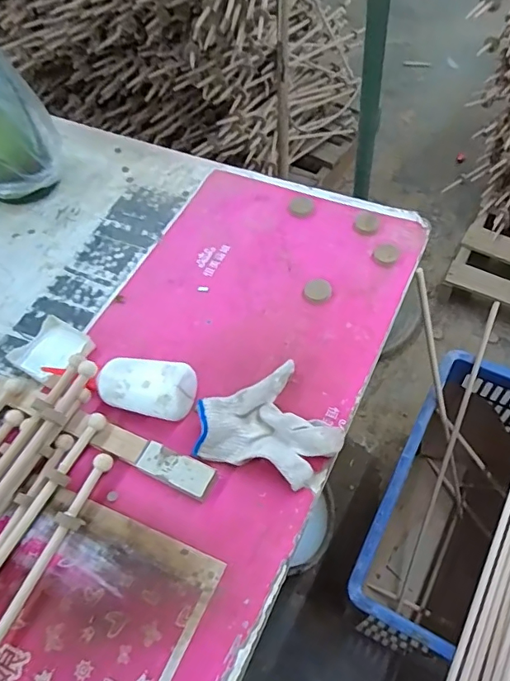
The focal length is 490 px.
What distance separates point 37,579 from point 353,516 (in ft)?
2.492

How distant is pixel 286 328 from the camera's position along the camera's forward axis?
2.039 feet

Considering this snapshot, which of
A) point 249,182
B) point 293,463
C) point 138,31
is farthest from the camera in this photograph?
point 138,31

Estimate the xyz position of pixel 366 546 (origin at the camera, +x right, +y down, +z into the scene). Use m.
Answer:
(0.165, 0.302, 0.698)

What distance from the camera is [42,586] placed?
0.492 m

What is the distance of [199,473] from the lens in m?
0.518

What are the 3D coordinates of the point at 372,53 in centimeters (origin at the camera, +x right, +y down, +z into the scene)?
(20.2, -48.3, 83.5)

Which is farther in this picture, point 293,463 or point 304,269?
point 304,269

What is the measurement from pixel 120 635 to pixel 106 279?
17.01 inches

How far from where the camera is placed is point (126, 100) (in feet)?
4.449

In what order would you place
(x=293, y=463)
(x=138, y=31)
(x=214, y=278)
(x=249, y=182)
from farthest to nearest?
(x=138, y=31) > (x=249, y=182) > (x=214, y=278) > (x=293, y=463)

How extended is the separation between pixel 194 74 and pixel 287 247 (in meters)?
0.717

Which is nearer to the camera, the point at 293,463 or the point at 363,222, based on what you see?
the point at 293,463

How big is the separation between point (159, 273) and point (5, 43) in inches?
39.42

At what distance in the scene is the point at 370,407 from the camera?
1.227 m

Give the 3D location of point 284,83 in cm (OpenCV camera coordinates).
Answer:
(8.5, -67.4, 132.6)

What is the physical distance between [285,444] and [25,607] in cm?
28.2

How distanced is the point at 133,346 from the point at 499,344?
3.408 ft

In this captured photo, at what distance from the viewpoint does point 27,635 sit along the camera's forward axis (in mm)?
472

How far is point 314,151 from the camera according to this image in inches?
61.52

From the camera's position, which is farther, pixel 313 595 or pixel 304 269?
pixel 313 595

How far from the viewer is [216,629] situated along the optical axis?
17.68 inches

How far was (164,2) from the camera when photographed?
1.048m
